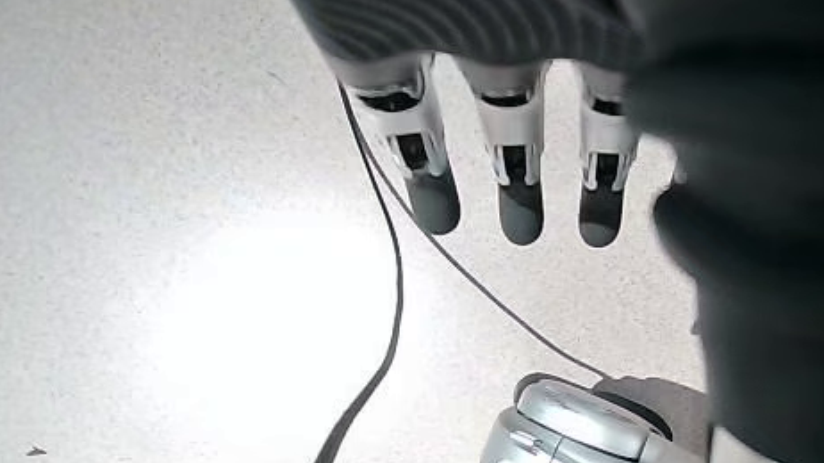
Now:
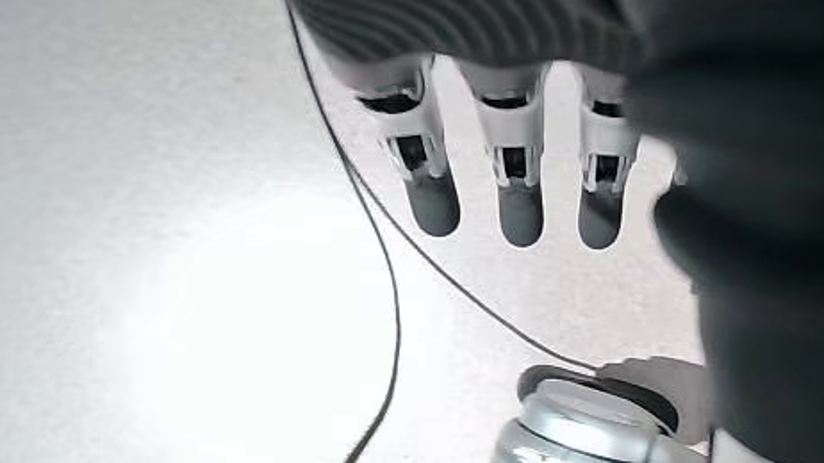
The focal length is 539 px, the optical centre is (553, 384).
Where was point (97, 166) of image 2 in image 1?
[126, 145]
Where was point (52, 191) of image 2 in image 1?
[80, 165]
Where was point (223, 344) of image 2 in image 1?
[229, 326]
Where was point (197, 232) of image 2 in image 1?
[215, 215]
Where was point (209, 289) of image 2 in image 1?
[221, 271]
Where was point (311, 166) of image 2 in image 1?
[333, 162]
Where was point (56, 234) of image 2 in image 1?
[78, 206]
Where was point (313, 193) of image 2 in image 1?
[332, 187]
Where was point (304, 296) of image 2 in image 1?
[313, 286]
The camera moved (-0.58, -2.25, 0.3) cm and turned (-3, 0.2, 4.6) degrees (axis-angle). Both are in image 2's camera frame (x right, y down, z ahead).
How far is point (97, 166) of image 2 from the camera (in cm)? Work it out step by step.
Same point in image 1: (126, 145)
Lens distortion: small
Without the rotation = (126, 145) rotated by (3, -0.2, -4.6) degrees = (93, 146)
Disparity in y = 146 - 166 = -20 px
Pixels from centre = 146 - 384 = -238 px
Depth = (focal length × move down - pixels from centre × move ahead) / disparity = (539 × (-2.25) - (-238) × 0.3) / (-20) = (-1212.75 - (-71.4)) / (-20) = -1141.35 / (-20) = 57.1 cm
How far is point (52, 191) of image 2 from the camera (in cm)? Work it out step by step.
Same point in image 1: (80, 165)
Lens distortion: small
Without the rotation = (80, 165) rotated by (3, -0.2, -4.6) degrees = (49, 171)
Disparity in y = 171 - 191 = -20 px
Pixels from centre = 171 - 384 = -213 px
Depth = (focal length × move down - pixels from centre × move ahead) / disparity = (539 × (-2.25) - (-213) × 0.3) / (-20) = (-1212.75 - (-63.9)) / (-20) = -1148.85 / (-20) = 57.4 cm
